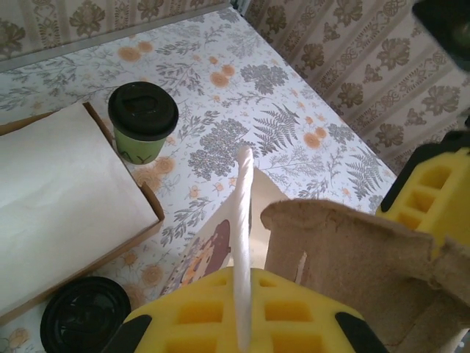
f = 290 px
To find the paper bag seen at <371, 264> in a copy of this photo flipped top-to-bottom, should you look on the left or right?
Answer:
right
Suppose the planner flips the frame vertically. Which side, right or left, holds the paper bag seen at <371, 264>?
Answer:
right
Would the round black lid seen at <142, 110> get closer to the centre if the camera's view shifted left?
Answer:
yes
